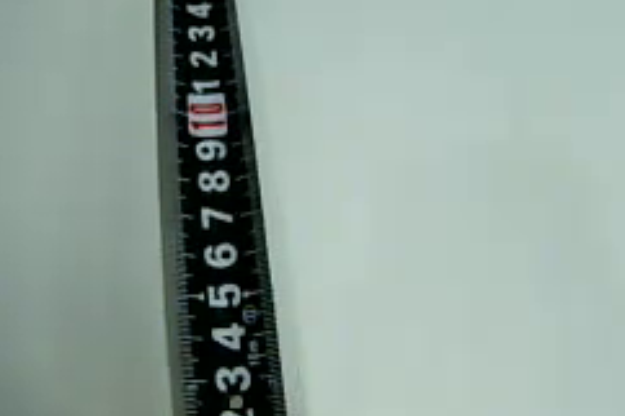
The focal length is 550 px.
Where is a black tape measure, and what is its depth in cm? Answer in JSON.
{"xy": [225, 342], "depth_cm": 11.7}
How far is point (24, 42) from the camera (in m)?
0.166
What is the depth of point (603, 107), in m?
0.151
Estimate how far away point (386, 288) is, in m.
0.135
